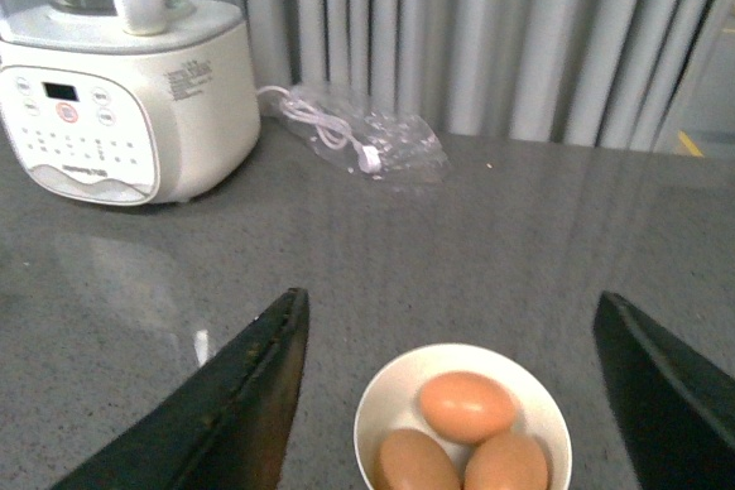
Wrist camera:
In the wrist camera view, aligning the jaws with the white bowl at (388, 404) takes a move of 1.8 cm to the left and 19.2 cm down.
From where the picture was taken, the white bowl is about 30.2 cm away.
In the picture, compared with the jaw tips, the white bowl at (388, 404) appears lower.
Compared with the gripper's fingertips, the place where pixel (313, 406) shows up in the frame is lower.
